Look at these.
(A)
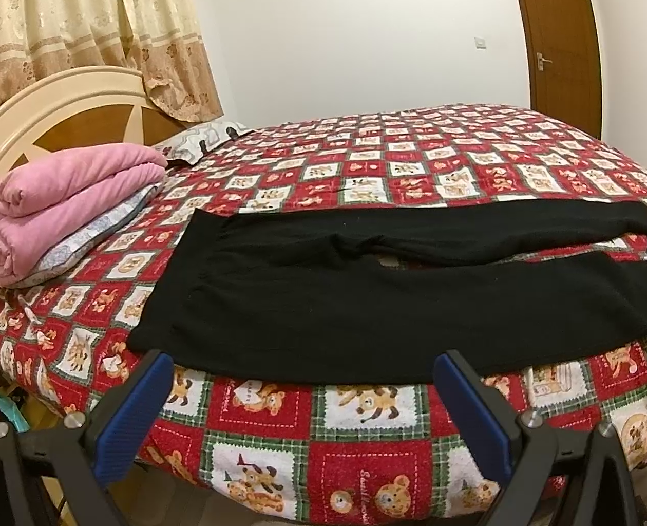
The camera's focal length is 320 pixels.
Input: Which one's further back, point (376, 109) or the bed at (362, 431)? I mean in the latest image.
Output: point (376, 109)
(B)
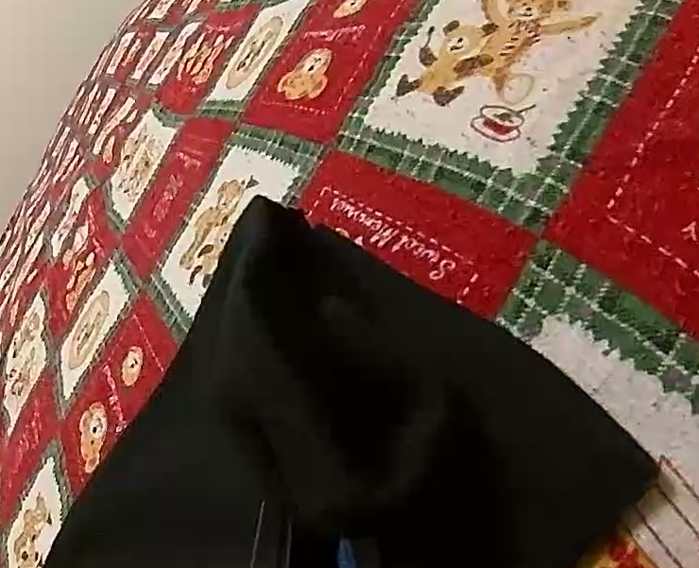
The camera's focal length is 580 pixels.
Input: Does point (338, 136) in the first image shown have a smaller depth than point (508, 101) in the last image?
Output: No.
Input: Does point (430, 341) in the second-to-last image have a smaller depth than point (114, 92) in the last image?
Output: Yes.
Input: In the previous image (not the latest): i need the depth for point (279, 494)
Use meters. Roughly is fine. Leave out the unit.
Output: 0.2
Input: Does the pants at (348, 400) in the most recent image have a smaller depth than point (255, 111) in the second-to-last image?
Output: Yes.
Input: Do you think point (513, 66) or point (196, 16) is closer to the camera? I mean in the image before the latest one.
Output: point (196, 16)
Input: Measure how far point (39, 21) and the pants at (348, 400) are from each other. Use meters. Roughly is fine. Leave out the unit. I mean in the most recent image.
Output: 2.4
